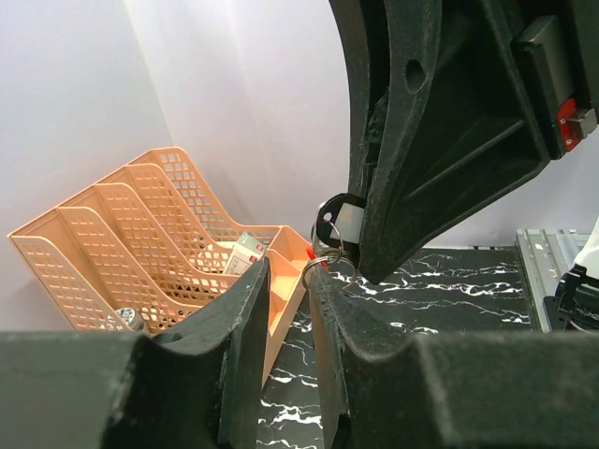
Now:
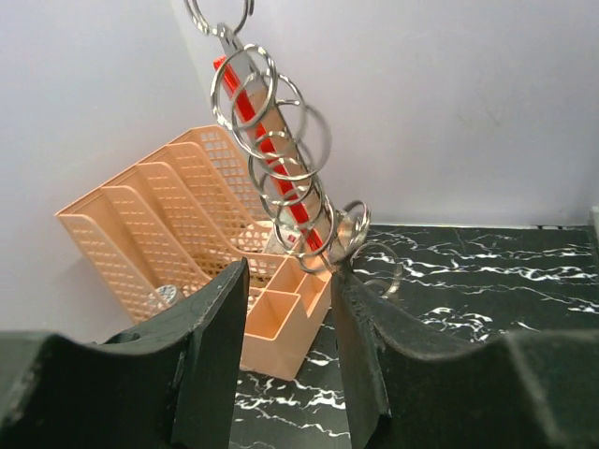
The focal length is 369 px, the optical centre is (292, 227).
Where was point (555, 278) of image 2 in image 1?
[490, 293]
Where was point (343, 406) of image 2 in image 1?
[307, 420]
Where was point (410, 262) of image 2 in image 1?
[364, 280]
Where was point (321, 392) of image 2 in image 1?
[285, 408]
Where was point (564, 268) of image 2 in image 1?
[497, 284]
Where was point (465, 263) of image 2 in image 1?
[413, 281]
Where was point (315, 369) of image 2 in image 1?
[279, 386]
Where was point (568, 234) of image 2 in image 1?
[499, 253]
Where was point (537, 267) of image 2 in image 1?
[475, 284]
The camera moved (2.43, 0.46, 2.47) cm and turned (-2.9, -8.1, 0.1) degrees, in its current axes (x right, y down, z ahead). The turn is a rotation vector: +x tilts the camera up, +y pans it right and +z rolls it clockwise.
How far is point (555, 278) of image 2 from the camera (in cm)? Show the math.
Same point in image 1: (490, 293)
Lens distortion: small
With the camera's turn undone = (490, 293) rotated by (2.9, 8.1, -0.1) degrees = (561, 279)
Parallax in x = 561 - 555 = 6 px, too small to triangulate
Depth by eye: about 53.3 cm
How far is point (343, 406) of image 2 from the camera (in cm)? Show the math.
Same point in image 1: (307, 420)
Lens distortion: small
With the camera's turn undone = (307, 420) rotated by (2.9, 8.1, -0.1) degrees = (359, 400)
Parallax in x = 359 - 343 = 16 px
Pixels from centre = 359 - 292 = 67 px
Depth = (focal length * move right - pixels from centre * move ahead) / parallax = (369 * 2.43 - 67 * 2.47) / 16 = (896.67 - 165.49) / 16 = 731.18 / 16 = 45.7 cm
